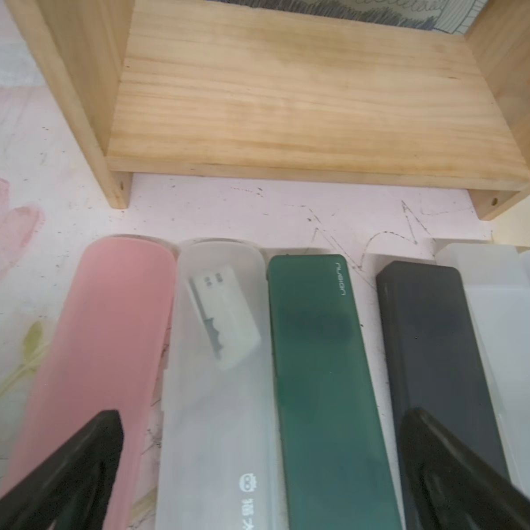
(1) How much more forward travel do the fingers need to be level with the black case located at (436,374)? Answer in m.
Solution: about 0.106 m
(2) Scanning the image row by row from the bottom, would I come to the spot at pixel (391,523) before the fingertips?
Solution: yes
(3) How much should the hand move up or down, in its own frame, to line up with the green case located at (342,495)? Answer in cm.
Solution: 12.7 cm down
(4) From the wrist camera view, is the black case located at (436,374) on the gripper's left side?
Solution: no
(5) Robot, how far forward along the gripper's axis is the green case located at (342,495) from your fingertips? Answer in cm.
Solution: about 4.4 cm
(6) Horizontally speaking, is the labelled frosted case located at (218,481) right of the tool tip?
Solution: no
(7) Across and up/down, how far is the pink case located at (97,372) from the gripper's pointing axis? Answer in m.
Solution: 0.112 m to the left / 0.069 m down
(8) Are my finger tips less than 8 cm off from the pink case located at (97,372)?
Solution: no
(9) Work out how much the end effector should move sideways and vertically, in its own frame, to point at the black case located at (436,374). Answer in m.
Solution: 0.136 m to the right / 0.092 m down
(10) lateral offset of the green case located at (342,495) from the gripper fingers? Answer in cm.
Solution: 5.2 cm to the right
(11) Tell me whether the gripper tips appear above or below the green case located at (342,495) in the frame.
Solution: above
